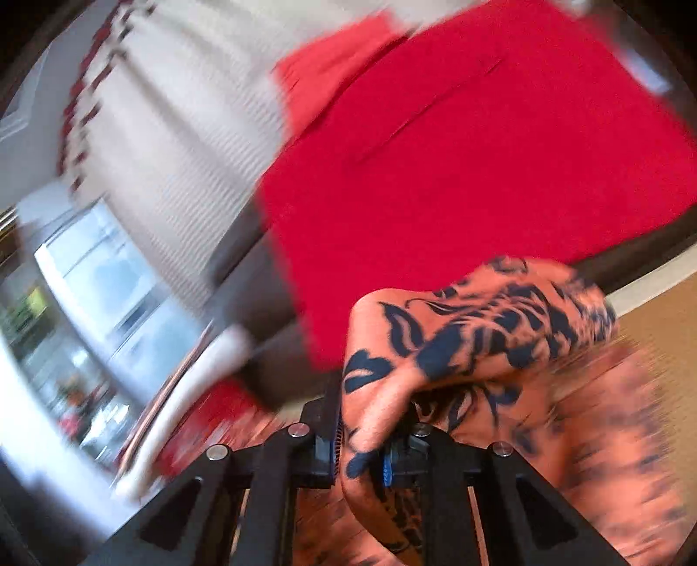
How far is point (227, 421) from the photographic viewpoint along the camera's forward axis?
49.3cm

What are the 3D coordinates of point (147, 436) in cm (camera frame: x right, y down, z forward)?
(-39.0, 24.8, 34.9)

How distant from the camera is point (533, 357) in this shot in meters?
0.091

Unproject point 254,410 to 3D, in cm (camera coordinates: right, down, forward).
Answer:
(-22.2, 23.6, 54.5)

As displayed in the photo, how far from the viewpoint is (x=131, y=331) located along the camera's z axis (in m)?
0.898

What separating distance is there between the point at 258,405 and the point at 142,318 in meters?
0.870

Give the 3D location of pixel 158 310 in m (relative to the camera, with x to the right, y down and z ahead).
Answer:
(-0.917, 0.018, 1.024)

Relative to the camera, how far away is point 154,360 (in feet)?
3.106

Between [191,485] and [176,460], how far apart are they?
0.521 metres

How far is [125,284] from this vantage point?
0.924m

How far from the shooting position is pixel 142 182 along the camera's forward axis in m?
0.751

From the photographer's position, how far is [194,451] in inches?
16.27

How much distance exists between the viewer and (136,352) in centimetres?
89.3

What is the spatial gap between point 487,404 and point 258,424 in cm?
56.1

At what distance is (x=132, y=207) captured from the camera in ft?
2.706
